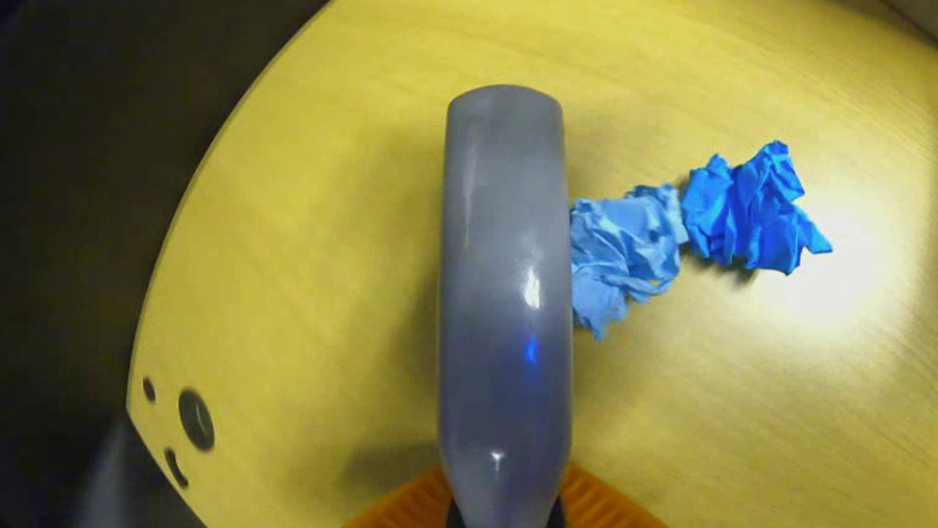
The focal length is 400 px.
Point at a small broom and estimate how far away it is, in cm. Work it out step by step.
Position in the image: (504, 302)
Endpoints: (439, 405), (570, 405)
Span in the image = 570 − 439 = 131 px
True span ≈ 3.6 cm
Distance from the camera = focal length × true span / span in the image = 400 × 3.6 / 131 = 11.0 cm
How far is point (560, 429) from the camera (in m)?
0.102
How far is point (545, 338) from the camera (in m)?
0.105
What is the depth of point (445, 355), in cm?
10.5
